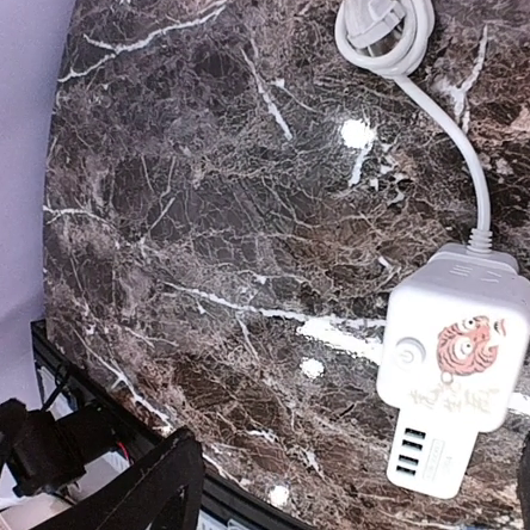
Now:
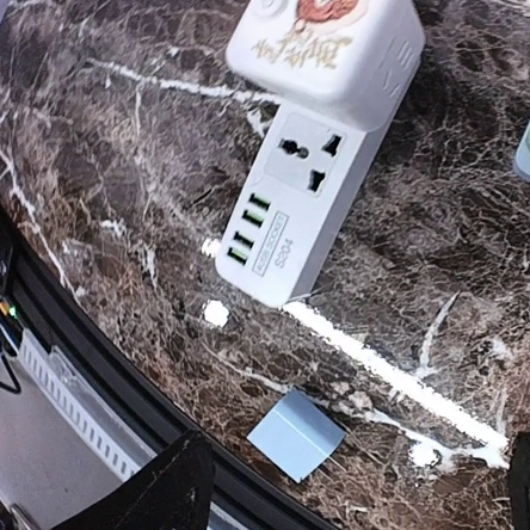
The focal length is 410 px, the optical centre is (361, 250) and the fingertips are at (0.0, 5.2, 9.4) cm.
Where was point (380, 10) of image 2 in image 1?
[518, 357]
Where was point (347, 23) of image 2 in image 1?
[492, 375]
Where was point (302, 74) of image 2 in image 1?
[461, 416]
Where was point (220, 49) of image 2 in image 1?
[312, 277]
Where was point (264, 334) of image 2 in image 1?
[433, 498]
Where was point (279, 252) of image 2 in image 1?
[443, 465]
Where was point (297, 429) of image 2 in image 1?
out of view
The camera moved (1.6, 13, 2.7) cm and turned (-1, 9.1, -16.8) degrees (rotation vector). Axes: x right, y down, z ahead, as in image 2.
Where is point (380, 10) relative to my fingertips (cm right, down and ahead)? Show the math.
In image 1: (518, 357)
Lens distortion: too large to triangulate
Depth ≈ 12.1 cm
Right of the camera ≈ 0.6 cm
Down from the camera ≈ -8.0 cm
From the fingertips = (right, down, depth) - fingertips = (0.6, -8.0, 12.1) - (0.0, 5.2, 9.4) = (0.6, -13.2, 2.7) cm
Would the fingertips close on that exact spot? no
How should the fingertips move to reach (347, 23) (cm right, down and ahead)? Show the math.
In image 1: (492, 375)
Lens distortion: too large to triangulate
Depth ≈ 12.3 cm
Right of the camera ≈ -0.4 cm
Down from the camera ≈ -7.6 cm
From the fingertips = (right, down, depth) - fingertips = (-0.4, -7.6, 12.3) - (0.0, 5.2, 9.4) = (-0.4, -12.8, 2.9) cm
Would the fingertips close on that exact spot? no
